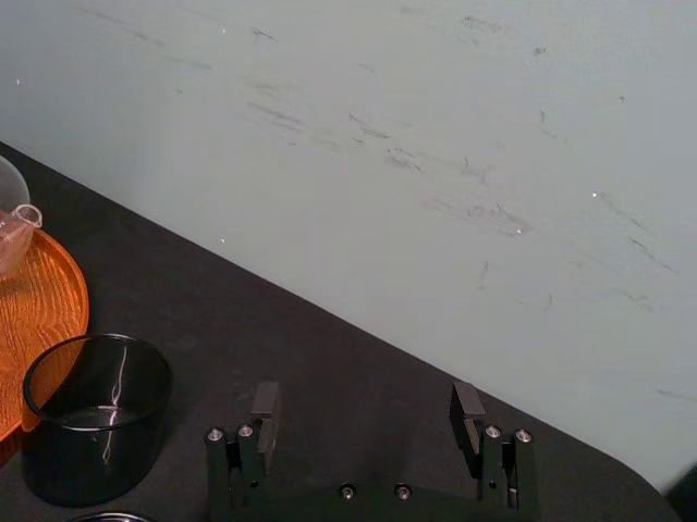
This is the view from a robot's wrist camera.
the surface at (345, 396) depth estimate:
34.4 centimetres
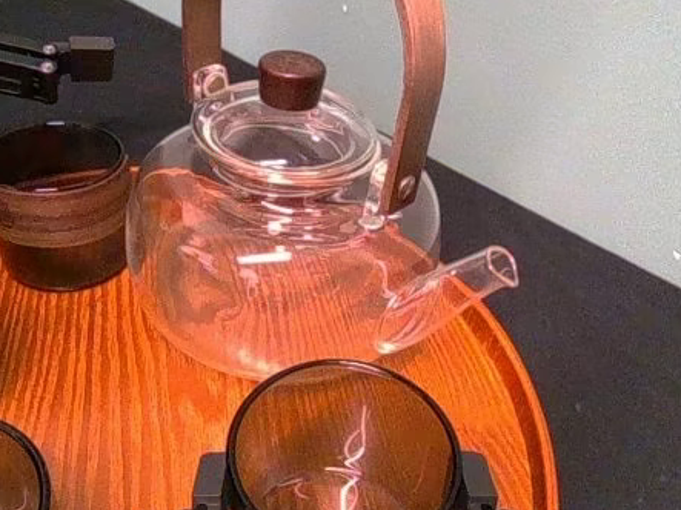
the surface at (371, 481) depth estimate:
20.1 centimetres
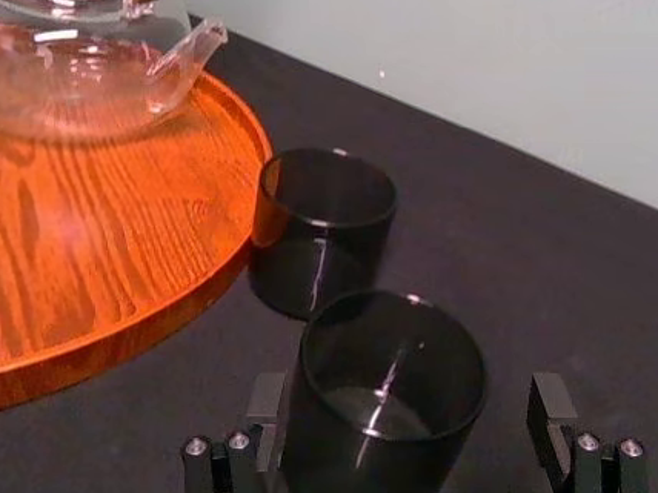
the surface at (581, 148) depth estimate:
45.2 centimetres
